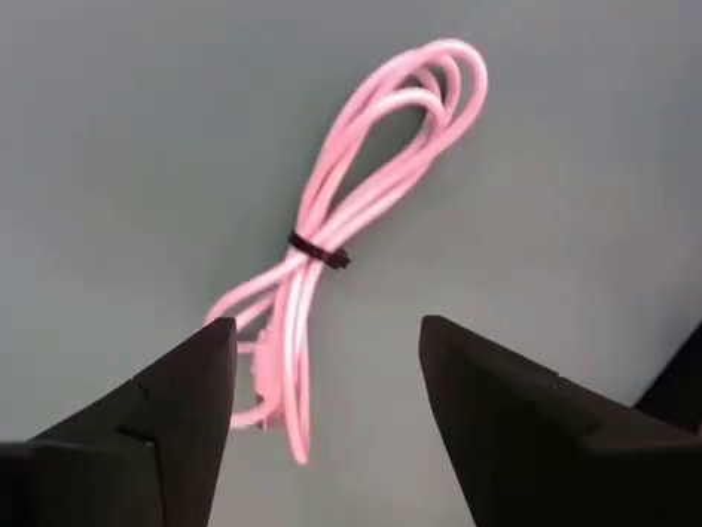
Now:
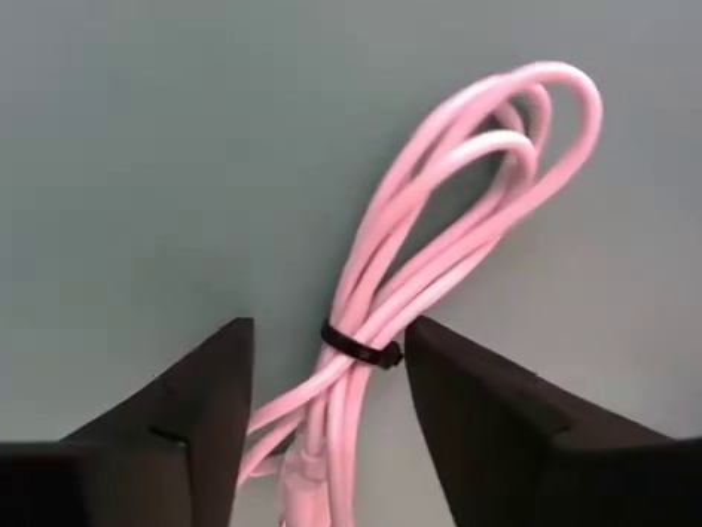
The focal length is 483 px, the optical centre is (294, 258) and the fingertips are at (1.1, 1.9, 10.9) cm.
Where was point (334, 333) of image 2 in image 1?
[295, 236]
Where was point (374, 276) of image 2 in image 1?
[326, 195]
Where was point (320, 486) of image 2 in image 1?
[278, 346]
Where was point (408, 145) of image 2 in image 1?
[353, 96]
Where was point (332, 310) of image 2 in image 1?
[298, 213]
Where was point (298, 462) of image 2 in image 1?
[265, 334]
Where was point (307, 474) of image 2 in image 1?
[269, 340]
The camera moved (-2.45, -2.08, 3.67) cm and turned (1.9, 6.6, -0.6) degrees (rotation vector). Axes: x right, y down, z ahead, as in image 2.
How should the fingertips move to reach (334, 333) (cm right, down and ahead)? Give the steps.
In image 1: (295, 236)
Lens distortion: small
Corrected for the turn = (295, 236) rotated by (-1.9, -6.6, 0.6) degrees = (239, 252)
Disparity in x = 239 - 334 = -95 px
Pixels from centre = 239 - 294 = -55 px
Depth = (focal length * move right - pixels from centre * move ahead) / disparity = (483 * (-2.45) - (-55) * 3.67) / (-95) = (-1183.35 - (-201.85)) / (-95) = -981.5 / (-95) = 10.3 cm
Right of the camera = (x - centre x) * depth / focal length = (334 - 294) * 10.3 / 483 = 0.9 cm
Down from the camera = (y - centre y) * depth / focal length = (333 - 258) * 10.3 / 483 = 1.6 cm
Offset = (right, down, depth) - fingertips = (0.9, 1.6, 10.3) - (1.1, 1.9, 10.9) = (-0.2, -0.3, -0.6) cm
Would the fingertips close on that exact spot? yes
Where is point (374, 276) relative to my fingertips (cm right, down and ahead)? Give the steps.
In image 1: (326, 195)
Lens distortion: small
Corrected for the turn = (326, 195) rotated by (-1.9, -6.6, 0.6) degrees = (271, 211)
Disparity in x = 271 - 374 = -103 px
Pixels from centre = 271 - 294 = -23 px
Depth = (focal length * move right - pixels from centre * move ahead) / disparity = (483 * (-2.45) - (-23) * 3.67) / (-103) = (-1183.35 - (-84.41)) / (-103) = -1098.94 / (-103) = 10.7 cm
Right of the camera = (x - centre x) * depth / focal length = (374 - 294) * 10.7 / 483 = 1.8 cm
Down from the camera = (y - centre y) * depth / focal length = (276 - 258) * 10.7 / 483 = 0.4 cm
Offset = (right, down, depth) - fingertips = (1.8, 0.4, 10.7) - (1.1, 1.9, 10.9) = (0.7, -1.5, -0.2) cm
Would the fingertips close on that exact spot? maybe
